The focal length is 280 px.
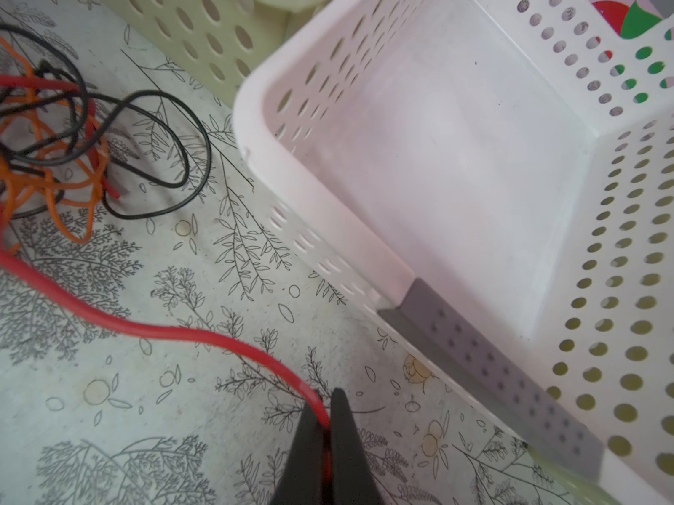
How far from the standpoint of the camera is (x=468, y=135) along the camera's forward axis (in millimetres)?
213

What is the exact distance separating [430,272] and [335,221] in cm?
12.3

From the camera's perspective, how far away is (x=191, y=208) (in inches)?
5.46

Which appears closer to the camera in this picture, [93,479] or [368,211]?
[93,479]

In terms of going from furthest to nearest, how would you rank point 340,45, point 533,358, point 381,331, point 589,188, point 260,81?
point 589,188
point 533,358
point 381,331
point 340,45
point 260,81

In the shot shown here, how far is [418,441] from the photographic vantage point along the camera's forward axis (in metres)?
0.160

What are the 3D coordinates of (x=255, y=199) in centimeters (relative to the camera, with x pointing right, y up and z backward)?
(-4.5, 2.7, -15.0)

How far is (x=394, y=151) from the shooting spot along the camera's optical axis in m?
0.185

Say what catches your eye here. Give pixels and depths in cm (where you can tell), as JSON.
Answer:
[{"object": "white basket", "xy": [452, 175], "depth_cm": 20.0}, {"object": "red strand", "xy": [190, 337]}]

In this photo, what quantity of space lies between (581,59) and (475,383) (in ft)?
0.982

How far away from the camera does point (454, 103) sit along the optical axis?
0.213 meters

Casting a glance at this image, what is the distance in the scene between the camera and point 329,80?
11.3cm

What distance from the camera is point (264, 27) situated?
3.62 inches

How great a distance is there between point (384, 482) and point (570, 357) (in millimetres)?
127

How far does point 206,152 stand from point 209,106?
1.00 inches

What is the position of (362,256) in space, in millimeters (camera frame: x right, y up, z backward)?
(6, -1, -73)

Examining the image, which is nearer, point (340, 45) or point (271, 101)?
point (271, 101)

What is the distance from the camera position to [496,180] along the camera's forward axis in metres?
0.214
